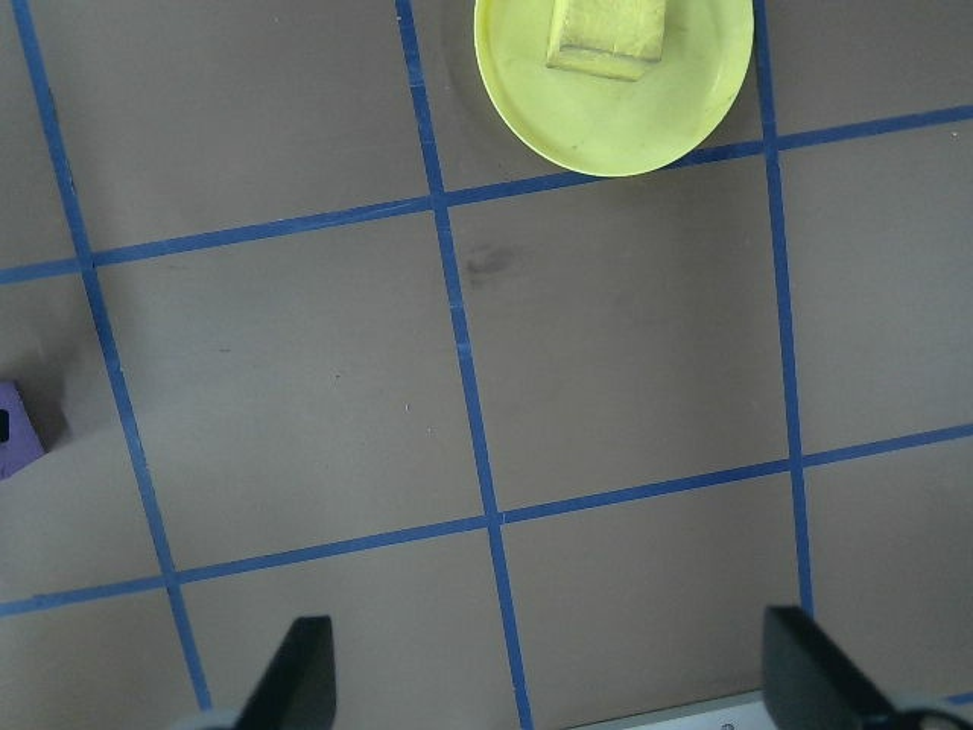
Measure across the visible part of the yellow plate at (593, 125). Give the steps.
Physical size: about 16.9 cm
Edge pixels: (487, 88), (738, 88)
Size in pixels = 738 - 487 = 251 px
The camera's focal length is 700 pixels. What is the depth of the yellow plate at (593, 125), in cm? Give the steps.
Distance from the camera = focal length * physical size / size in pixels = 700 * 16.9 / 251 = 47.1 cm
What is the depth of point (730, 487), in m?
0.545
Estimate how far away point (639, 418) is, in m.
0.529
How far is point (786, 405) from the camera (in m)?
0.535
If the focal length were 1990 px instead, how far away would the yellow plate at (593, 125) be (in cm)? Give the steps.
Distance from the camera = focal length * physical size / size in pixels = 1990 * 16.9 / 251 = 134.0 cm
